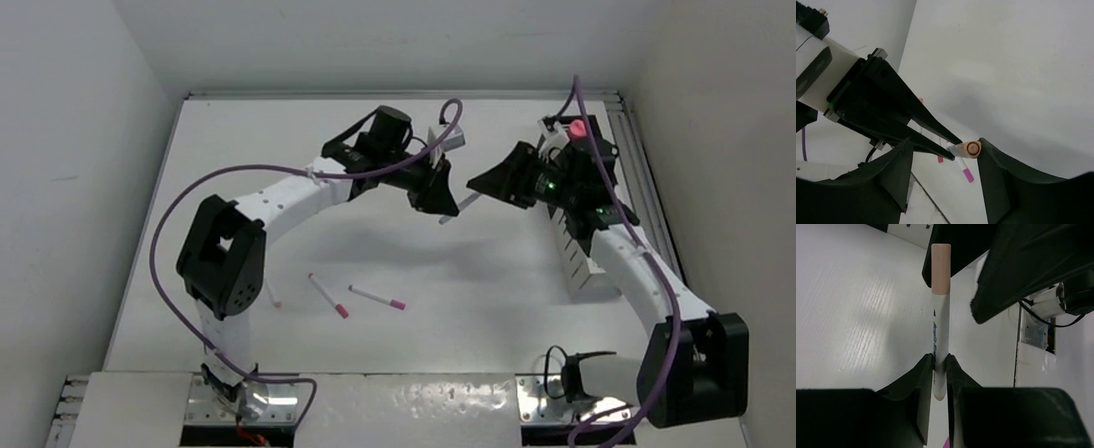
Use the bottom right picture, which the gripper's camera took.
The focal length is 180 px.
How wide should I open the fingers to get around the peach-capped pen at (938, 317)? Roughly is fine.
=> 1cm.
